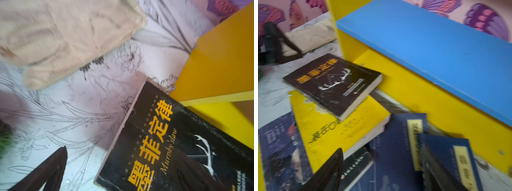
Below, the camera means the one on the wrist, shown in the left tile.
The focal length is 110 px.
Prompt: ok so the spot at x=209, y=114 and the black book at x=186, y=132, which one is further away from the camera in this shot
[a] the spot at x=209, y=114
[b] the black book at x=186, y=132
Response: [a] the spot at x=209, y=114

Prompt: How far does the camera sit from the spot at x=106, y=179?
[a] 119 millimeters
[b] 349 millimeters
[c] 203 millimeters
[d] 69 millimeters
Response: [a] 119 millimeters

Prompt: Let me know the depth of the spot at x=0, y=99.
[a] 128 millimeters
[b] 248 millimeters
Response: [a] 128 millimeters

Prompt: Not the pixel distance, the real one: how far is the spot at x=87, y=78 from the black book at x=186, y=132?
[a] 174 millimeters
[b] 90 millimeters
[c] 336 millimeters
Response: [a] 174 millimeters

